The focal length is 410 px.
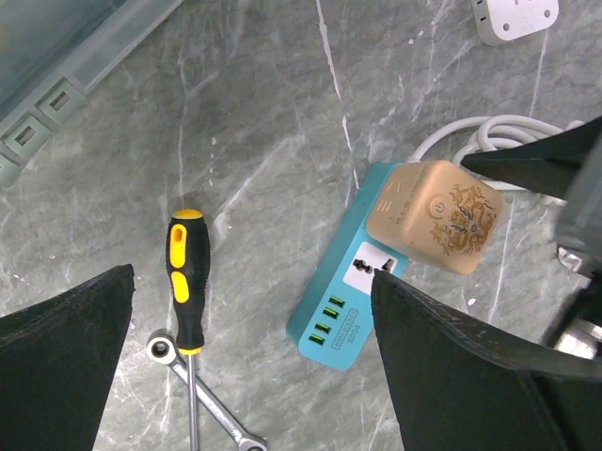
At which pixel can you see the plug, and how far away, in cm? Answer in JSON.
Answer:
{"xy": [435, 216], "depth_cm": 24.2}

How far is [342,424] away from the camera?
0.350 m

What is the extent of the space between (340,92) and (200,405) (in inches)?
10.40

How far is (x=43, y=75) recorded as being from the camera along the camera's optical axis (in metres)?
0.153

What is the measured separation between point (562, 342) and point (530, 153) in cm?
10.4

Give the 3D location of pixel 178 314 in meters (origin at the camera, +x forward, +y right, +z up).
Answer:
(0.278, -0.087, -0.062)

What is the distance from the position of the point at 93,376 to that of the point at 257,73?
238mm

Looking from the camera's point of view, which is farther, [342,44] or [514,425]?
[342,44]

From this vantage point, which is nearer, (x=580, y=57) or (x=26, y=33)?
(x=26, y=33)

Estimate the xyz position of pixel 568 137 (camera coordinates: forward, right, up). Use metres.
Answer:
(0.193, 0.121, 0.040)

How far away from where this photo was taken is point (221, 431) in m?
0.317

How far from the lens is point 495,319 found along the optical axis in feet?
1.261

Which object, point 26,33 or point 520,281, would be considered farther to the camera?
point 520,281

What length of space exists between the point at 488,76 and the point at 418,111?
0.072 m

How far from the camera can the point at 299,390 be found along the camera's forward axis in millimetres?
333

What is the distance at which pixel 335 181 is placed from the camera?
320 mm

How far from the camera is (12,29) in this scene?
0.418 feet

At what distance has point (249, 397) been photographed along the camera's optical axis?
321 millimetres
